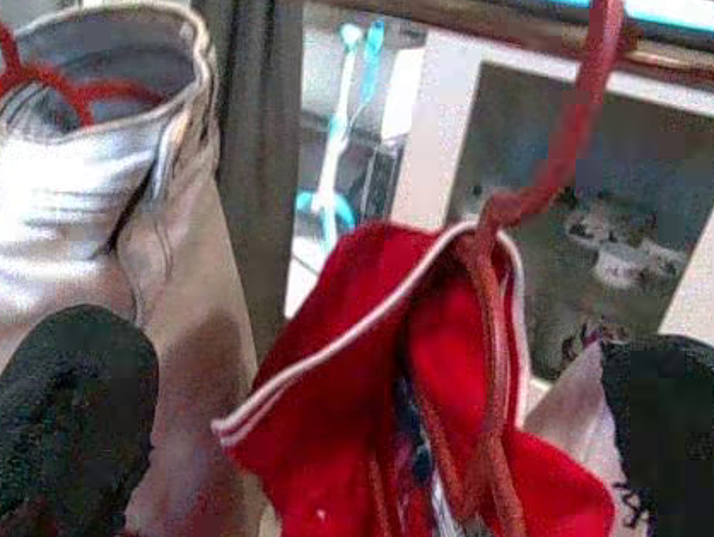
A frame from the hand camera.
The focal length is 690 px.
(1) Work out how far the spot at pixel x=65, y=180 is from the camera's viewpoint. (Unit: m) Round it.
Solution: 0.22
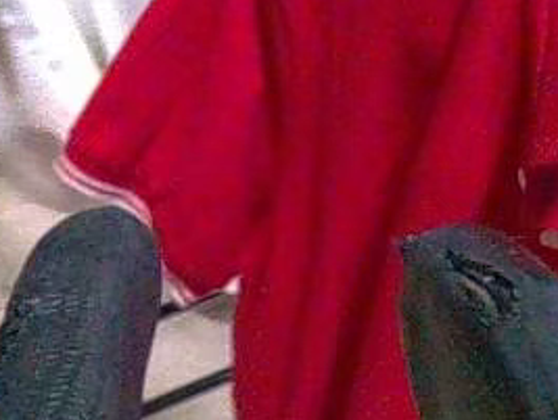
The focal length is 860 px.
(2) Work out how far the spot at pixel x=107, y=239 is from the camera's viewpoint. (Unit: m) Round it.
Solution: 0.09
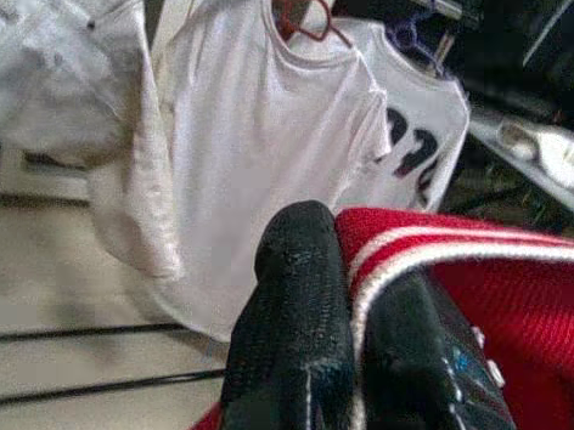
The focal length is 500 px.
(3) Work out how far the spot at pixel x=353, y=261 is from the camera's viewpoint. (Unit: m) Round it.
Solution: 0.07
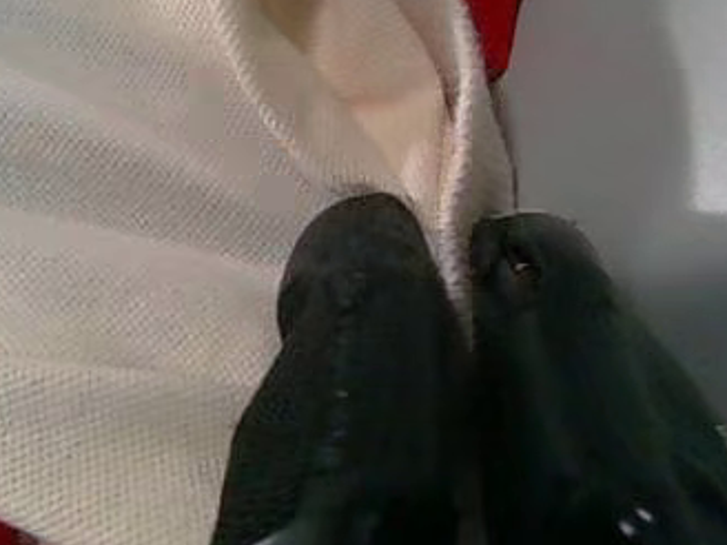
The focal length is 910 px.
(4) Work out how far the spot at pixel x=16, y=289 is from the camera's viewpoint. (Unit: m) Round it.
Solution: 0.10
